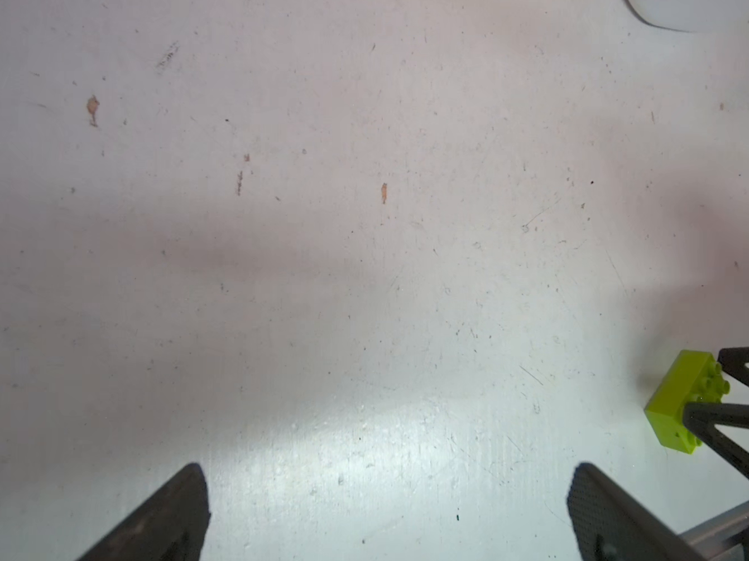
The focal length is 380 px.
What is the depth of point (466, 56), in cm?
22.1
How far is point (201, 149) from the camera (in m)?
0.158
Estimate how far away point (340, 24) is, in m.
0.189
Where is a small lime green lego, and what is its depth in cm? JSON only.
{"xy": [692, 381], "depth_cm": 26.0}
